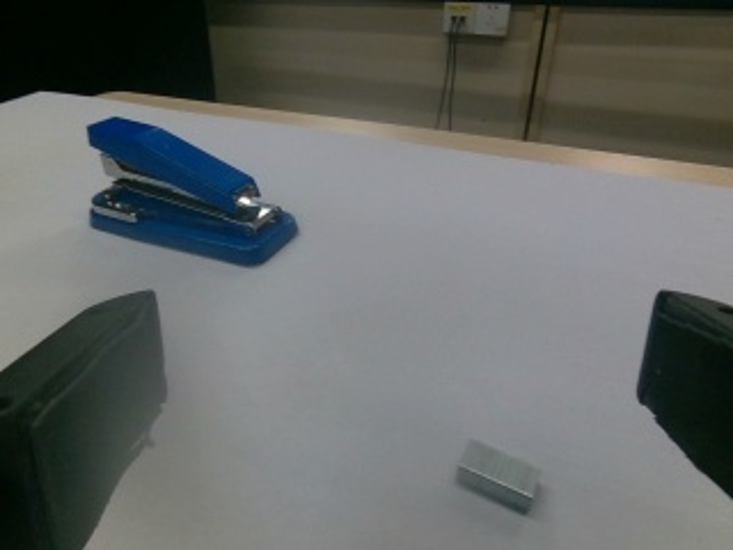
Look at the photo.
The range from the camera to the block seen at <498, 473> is 16.2 cm.
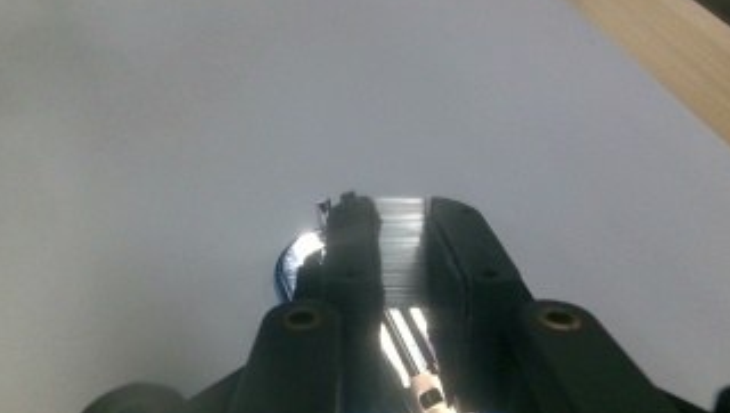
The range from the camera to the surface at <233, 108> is 25.0 cm.
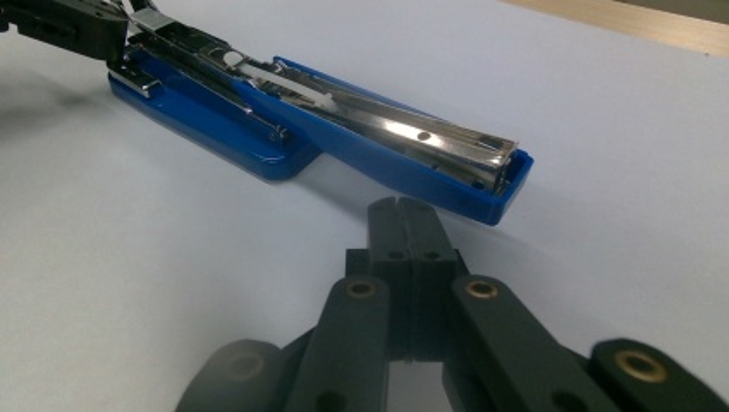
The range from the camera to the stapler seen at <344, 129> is 12.6 cm.
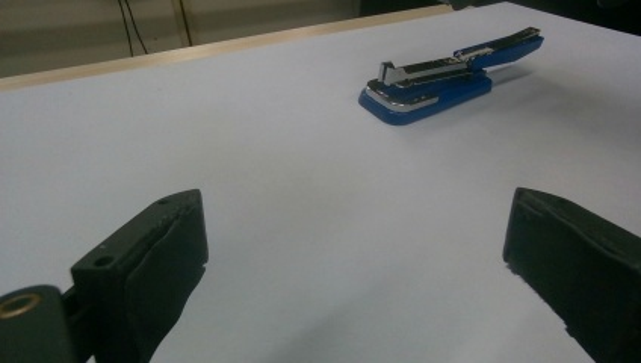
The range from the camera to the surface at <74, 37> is 109.7 cm.
